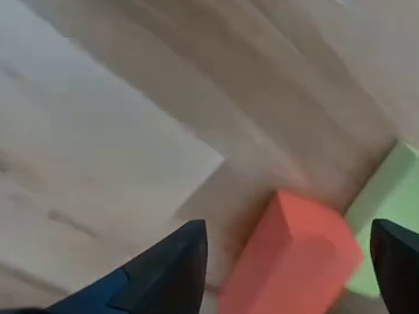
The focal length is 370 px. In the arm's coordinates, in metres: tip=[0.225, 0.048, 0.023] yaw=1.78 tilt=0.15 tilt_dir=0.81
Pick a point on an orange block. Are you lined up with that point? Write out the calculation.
Orange block: at (284, 272)
Where the gripper would land: (280, 174)
Error right in the picture ≈ -0.001 m
Error up in the picture ≈ -0.021 m
Picture right, in the arm's axes = (cos(yaw), sin(yaw)) = (cos(1.78), sin(1.78)) = (-0.208, 0.978)
Picture up, in the arm's axes = (-sin(yaw), cos(yaw)) = (-0.978, -0.208)
Move = error right × picture right + error up × picture up = -0.001 × (-0.208, 0.978) + (-0.021) × (-0.978, -0.208) = (0.021, 0.003) m
New position = tip + move = (0.225, 0.048) + (0.021, 0.003) = (0.246, 0.051) m
Length of the move = √(0.021² + 0.003²) = 0.021 m
Lined up (within 0.02 m)? 0.021 ≥ 0.02, so no
